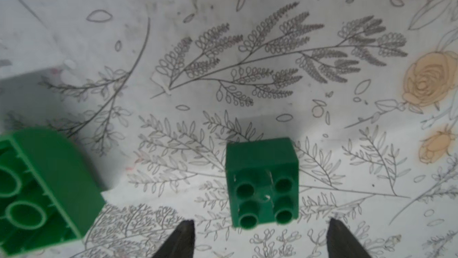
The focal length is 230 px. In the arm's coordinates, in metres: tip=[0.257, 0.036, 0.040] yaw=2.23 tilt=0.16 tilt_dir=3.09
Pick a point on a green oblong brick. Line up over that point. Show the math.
Green oblong brick: at (18, 191)
Going straight down, the gripper lands at: (260, 216)
Error right in the picture ≈ -0.090 m
Error up in the picture ≈ 0.021 m
Picture right, in the arm's axes = (cos(yaw), sin(yaw)) = (cos(2.23), sin(2.23)) = (-0.612, 0.790)
Picture up, in the arm's axes = (-sin(yaw), cos(yaw)) = (-0.790, -0.612)
Move = error right × picture right + error up × picture up = -0.090 × (-0.612, 0.790) + 0.021 × (-0.790, -0.612) = (0.038, -0.084) m
Goal = tip + move = (0.257, 0.036) + (0.038, -0.084) = (0.295, -0.048) m
Length of the move = √(0.038² + (-0.084)²) = 0.092 m
Lined up already (within 0.02 m)? 0.092 ≥ 0.02, so no
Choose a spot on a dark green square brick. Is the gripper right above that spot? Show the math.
Dark green square brick: at (262, 183)
Going straight down, the gripper lands at: (260, 216)
Error right in the picture ≈ 0.002 m
Error up in the picture ≈ 0.017 m
Picture right, in the arm's axes = (cos(yaw), sin(yaw)) = (cos(2.23), sin(2.23)) = (-0.612, 0.790)
Picture up, in the arm's axes = (-sin(yaw), cos(yaw)) = (-0.790, -0.612)
Move = error right × picture right + error up × picture up = 0.002 × (-0.612, 0.790) + 0.017 × (-0.790, -0.612) = (-0.015, -0.009) m
Goal = tip + move = (0.257, 0.036) + (-0.015, -0.009) = (0.242, 0.027) m
Length of the move = √((-0.015)² + (-0.009)²) = 0.017 m
Lined up (within 0.02 m)? 0.017 < 0.02, so yes
